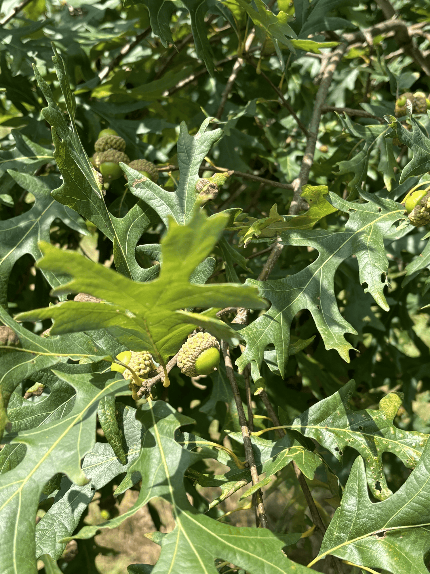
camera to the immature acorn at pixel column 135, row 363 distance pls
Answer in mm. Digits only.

295

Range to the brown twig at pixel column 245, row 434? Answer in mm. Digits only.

303

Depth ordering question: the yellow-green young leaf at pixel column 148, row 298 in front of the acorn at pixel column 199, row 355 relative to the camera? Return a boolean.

true

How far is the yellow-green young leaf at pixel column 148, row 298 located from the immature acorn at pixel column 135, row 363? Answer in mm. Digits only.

60

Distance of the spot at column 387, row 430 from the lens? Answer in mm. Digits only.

309

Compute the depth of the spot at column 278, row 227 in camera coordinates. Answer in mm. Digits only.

332

